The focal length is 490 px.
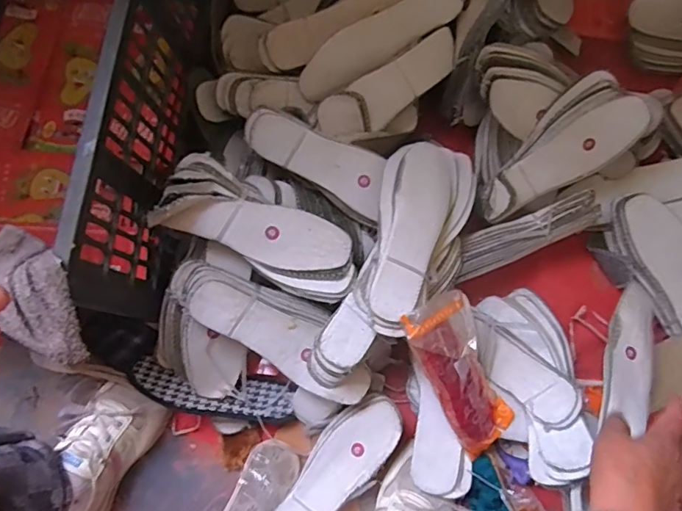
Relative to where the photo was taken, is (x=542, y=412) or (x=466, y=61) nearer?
(x=542, y=412)

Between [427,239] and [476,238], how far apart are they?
10.0 cm

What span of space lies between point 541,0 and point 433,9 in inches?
5.55

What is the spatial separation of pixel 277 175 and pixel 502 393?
400 mm

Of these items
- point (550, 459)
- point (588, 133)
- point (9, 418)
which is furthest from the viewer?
point (9, 418)

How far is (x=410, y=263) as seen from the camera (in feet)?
1.733

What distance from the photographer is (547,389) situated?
0.551 metres

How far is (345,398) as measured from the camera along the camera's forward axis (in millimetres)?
580

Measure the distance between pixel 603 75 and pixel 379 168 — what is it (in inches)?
11.95

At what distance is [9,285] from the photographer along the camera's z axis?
41.4 cm

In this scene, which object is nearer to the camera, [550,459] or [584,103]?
[550,459]

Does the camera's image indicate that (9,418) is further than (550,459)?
Yes

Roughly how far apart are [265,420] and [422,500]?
0.211 meters

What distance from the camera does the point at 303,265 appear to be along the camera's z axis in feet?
1.855

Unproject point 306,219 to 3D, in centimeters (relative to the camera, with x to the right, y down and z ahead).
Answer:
(-3.8, -4.2, 56.6)

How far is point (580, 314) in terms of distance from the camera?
631 millimetres

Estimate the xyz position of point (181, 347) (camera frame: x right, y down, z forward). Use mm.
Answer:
(-186, 109, 598)

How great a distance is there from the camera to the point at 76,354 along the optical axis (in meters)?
0.424

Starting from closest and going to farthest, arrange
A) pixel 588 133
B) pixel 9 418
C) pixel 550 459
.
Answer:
pixel 550 459 → pixel 588 133 → pixel 9 418

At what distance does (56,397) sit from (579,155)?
0.754 meters

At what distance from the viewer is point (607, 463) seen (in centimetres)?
37.6

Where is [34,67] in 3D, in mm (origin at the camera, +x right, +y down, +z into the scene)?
(-417, -258, 708)

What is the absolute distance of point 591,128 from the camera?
59.1 cm
